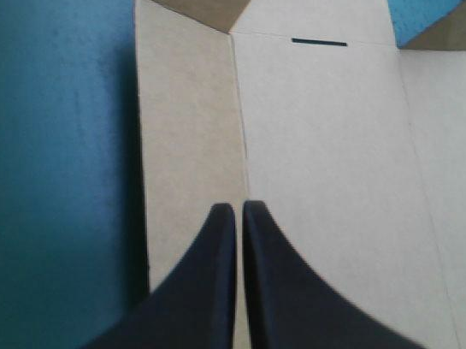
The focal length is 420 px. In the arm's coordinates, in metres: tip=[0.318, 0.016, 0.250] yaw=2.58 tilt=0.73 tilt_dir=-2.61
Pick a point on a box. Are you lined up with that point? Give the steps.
Box: at (323, 153)
Going straight down, the gripper lands at: (134, 239)
Gap right in the image ~ 0.154 m
Gap up in the image ~ 0.066 m
Image right, in the arm's axes = (cos(yaw), sin(yaw)) = (cos(2.58), sin(2.58)) = (-0.846, 0.533)
Image up, in the arm's axes = (-sin(yaw), cos(yaw)) = (-0.533, -0.846)
Move = gap right * image right + gap up * image up = 0.154 * (-0.846, 0.533) + 0.066 * (-0.533, -0.846) = (-0.165, 0.026) m
Target = tip + move = (0.318, 0.016) + (-0.165, 0.026) = (0.153, 0.042) m
Distance to move = sqrt((-0.165)**2 + 0.026**2) = 0.167 m
Lined up (within 0.02 m)? 0.167 >= 0.02, so no
